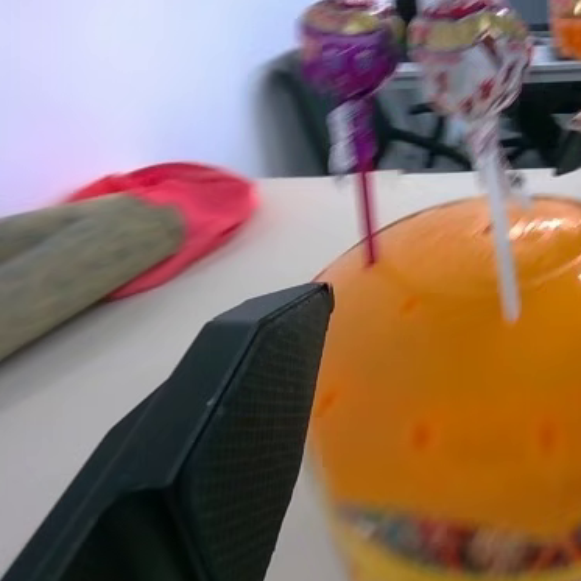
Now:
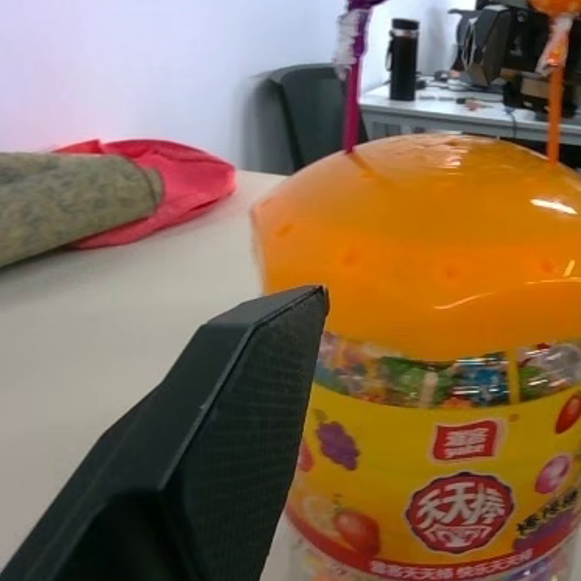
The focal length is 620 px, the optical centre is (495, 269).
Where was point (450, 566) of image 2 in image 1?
out of view
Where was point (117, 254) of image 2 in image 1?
[153, 299]
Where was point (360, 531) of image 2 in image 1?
out of view
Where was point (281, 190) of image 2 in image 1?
hidden
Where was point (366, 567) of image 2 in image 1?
out of view
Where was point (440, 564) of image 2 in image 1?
out of view
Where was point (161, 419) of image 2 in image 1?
on the gripper
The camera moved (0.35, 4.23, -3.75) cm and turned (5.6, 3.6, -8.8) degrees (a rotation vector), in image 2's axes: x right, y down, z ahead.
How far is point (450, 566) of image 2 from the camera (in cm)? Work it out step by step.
In image 1: out of view, so can't triangulate
Estimated depth ≈ 18.5 cm
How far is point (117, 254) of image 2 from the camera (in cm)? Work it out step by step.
In image 1: (153, 299)
Lens distortion: small
Corrected for the turn = (153, 299) rotated by (-5.6, -3.6, 8.8) degrees = (93, 304)
Disparity in y = 304 - 254 = 50 px
Pixels from centre = 304 - 269 = 35 px
Depth = (focal length × move down - pixels from centre × move ahead) / disparity = (620 × 4.23 - 35 × (-3.75)) / 50 = (2622.6 - (-131.25)) / 50 = 2753.85 / 50 = 55.1 cm
